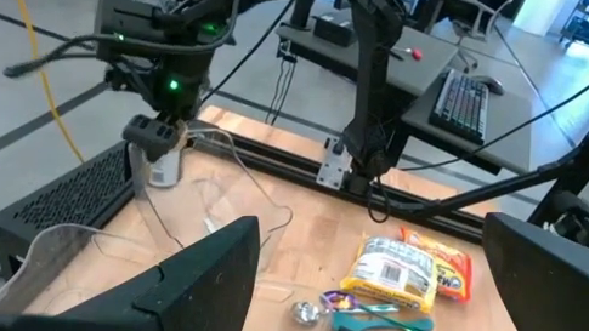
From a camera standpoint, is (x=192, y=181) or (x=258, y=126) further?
(x=258, y=126)

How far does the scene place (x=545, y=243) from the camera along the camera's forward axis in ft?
0.259

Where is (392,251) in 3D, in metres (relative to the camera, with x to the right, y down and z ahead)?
(0.161, 0.141, 0.633)

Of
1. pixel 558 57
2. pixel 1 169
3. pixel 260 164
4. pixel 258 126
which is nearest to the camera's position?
pixel 260 164

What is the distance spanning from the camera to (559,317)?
0.072 m

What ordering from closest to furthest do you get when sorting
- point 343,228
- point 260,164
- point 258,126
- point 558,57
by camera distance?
point 343,228
point 260,164
point 258,126
point 558,57

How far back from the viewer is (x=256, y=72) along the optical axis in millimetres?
3120

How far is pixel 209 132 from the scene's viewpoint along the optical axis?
84.9cm

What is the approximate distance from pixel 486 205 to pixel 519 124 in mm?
410

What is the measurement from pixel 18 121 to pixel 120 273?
1883mm

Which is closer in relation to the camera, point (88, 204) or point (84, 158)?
point (88, 204)

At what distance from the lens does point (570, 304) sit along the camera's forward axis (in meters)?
0.069

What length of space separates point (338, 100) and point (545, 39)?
4.211 metres

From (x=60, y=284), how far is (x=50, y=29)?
289.2 centimetres

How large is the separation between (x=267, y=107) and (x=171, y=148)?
227.9cm

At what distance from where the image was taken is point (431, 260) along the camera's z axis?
2.121ft

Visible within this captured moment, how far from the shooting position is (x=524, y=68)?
4.179 metres

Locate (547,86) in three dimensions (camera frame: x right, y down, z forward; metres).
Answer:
(2.753, -0.861, 4.016)

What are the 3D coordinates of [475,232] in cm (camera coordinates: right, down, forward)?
(37.6, 13.9, 78.7)

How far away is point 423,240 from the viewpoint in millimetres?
705

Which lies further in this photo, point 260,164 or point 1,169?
point 1,169

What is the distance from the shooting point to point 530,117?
1212 millimetres

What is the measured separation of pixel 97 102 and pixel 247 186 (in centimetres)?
191.3
